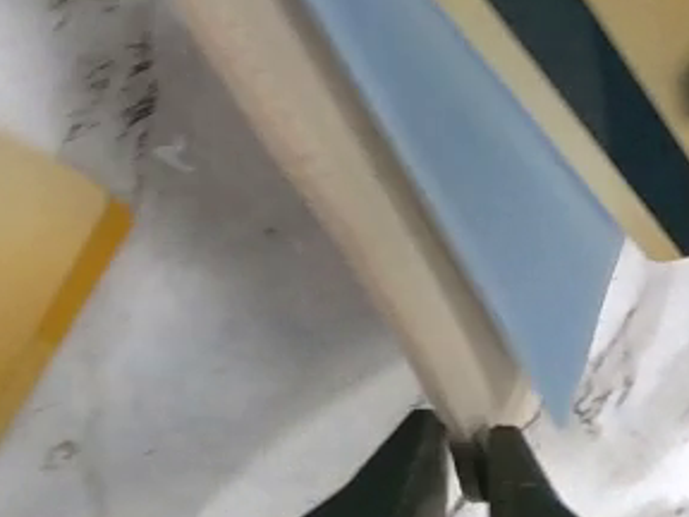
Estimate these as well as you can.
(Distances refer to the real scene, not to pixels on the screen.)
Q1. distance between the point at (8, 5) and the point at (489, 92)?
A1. The point at (8, 5) and the point at (489, 92) are 6.7 cm apart.

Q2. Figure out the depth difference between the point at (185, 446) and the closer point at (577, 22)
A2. From the viewpoint, the point at (185, 446) is farther than the point at (577, 22) by approximately 3.7 cm.

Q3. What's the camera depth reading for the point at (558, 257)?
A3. The camera sees the point at (558, 257) at a depth of 15.3 cm.

